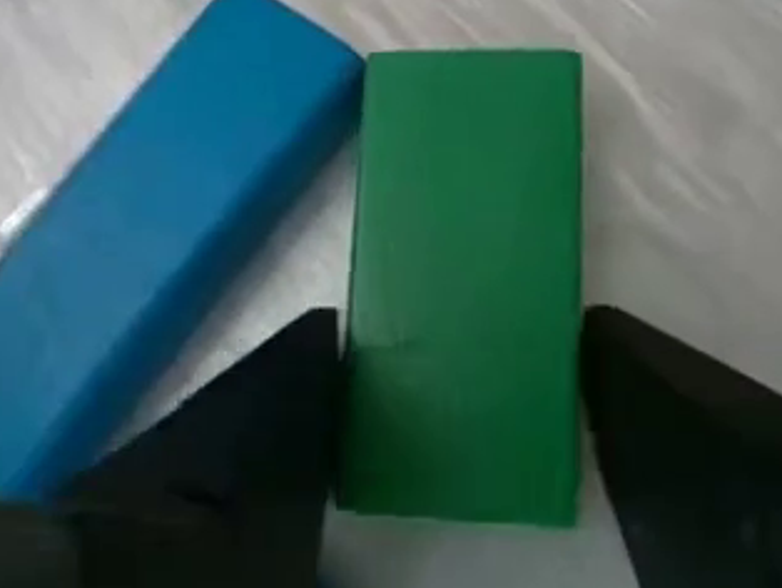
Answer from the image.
Q: Hey, can you tell me if the plain green block at pixel [469, 190] is wider than 1.1 cm?
A: Yes.
Q: Is the plain green block at pixel [469, 190] sitting left or right of the solid blue cube block at pixel [43, 360] in the photo?
A: Right.
Q: Picture-wise, does getting the plain green block at pixel [469, 190] to the solid blue cube block at pixel [43, 360] require moving it down or up?
A: Down.
